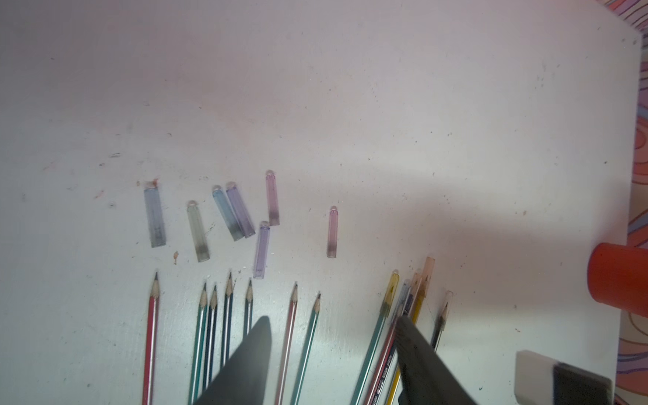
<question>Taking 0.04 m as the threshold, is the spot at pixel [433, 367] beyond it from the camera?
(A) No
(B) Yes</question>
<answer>B</answer>
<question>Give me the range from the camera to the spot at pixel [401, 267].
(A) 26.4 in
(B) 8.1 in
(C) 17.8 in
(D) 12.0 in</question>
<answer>D</answer>
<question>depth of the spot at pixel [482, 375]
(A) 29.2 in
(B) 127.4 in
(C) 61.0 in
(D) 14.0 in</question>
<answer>D</answer>
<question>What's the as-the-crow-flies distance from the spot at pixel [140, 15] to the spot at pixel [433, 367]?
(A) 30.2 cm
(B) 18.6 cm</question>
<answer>A</answer>
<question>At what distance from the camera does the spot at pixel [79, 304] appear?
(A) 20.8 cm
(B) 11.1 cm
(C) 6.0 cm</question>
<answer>A</answer>
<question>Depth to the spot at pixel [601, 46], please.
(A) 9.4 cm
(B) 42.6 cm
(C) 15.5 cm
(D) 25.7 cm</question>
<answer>B</answer>
